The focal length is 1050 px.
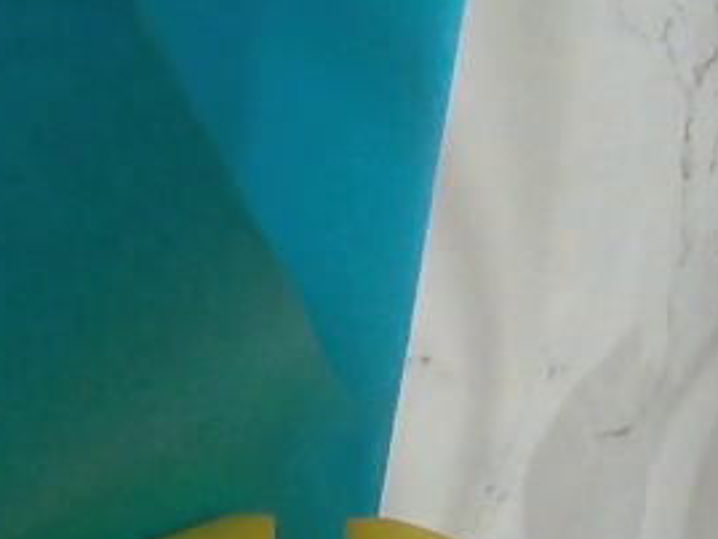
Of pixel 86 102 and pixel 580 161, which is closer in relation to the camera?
pixel 86 102

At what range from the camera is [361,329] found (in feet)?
0.332

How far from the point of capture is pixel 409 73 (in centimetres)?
9.6

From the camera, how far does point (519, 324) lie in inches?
5.39

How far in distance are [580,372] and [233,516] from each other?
8.4 cm

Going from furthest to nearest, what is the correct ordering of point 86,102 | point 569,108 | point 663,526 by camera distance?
point 663,526, point 569,108, point 86,102

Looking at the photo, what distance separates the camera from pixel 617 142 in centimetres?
14.8

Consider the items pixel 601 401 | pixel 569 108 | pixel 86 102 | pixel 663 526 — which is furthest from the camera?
pixel 663 526

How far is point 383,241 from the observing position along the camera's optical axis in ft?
0.327

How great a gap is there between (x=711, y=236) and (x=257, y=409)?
0.428 ft

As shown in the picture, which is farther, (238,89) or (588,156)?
(588,156)

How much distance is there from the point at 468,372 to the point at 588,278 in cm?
3.2

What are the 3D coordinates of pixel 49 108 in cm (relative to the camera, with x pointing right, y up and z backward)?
(-1.9, 1.0, -6.4)

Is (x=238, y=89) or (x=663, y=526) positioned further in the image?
(x=663, y=526)

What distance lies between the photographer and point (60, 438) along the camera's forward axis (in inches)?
2.86

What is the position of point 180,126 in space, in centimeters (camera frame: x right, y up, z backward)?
(-1.3, 1.0, -7.3)

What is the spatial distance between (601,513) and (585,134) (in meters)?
0.081

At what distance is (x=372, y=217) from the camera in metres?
0.097

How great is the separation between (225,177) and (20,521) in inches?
1.13

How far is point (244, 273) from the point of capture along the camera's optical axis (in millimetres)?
84

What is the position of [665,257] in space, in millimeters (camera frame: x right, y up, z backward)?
(52, 2, -180)

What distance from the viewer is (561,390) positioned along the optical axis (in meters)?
0.156

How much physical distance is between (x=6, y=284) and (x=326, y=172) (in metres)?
0.032
